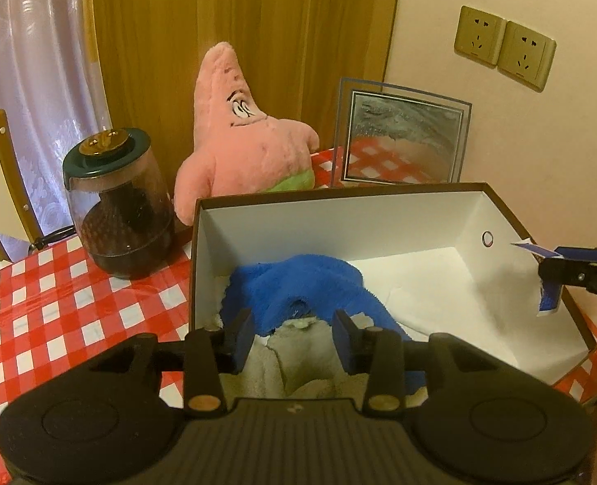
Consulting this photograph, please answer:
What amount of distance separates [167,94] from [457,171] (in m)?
0.458

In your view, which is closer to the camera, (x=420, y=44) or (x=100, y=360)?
(x=100, y=360)

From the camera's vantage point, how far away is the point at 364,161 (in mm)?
461

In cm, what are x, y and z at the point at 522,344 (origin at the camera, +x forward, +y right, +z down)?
(28.0, 26.9, 12.3)

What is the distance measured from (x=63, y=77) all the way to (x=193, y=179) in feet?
3.305

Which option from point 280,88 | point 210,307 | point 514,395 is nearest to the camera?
point 514,395

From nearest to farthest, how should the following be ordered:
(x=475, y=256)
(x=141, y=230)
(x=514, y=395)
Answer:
(x=514, y=395) → (x=141, y=230) → (x=475, y=256)

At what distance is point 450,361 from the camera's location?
73 millimetres

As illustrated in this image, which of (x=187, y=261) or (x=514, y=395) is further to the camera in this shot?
(x=187, y=261)

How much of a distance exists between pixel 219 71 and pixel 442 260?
0.389m

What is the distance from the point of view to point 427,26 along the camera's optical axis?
0.415m

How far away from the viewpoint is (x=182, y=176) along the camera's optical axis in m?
0.317

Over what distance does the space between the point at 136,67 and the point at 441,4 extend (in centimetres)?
49.6

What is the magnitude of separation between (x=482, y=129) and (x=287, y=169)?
352mm

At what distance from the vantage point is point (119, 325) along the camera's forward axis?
299mm

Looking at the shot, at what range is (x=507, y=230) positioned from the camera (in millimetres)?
305

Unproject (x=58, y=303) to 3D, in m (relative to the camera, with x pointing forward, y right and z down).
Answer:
(0.301, -0.311, 0.079)

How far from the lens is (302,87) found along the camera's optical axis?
1.522 ft

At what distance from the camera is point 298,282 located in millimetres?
280

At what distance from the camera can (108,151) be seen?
0.255 m

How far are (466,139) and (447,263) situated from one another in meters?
0.214

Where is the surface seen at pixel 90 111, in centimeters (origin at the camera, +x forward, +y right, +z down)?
(91.7, -81.3, -51.4)

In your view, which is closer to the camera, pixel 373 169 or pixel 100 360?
pixel 100 360
